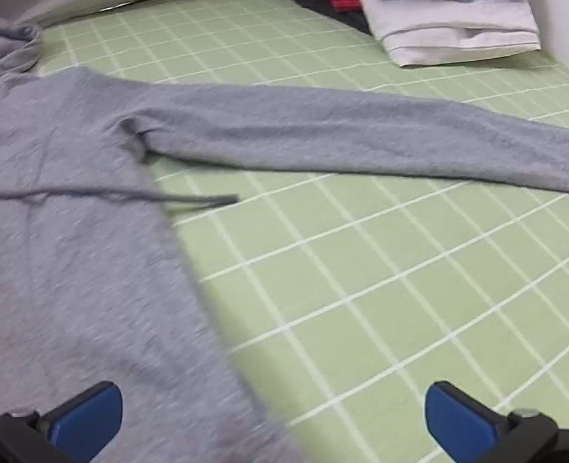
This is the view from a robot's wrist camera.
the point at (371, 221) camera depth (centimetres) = 29.8
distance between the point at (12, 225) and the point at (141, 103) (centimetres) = 14.7
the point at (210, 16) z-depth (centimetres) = 54.8
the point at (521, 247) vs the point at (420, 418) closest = point at (420, 418)
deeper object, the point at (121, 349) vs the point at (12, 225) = point at (12, 225)
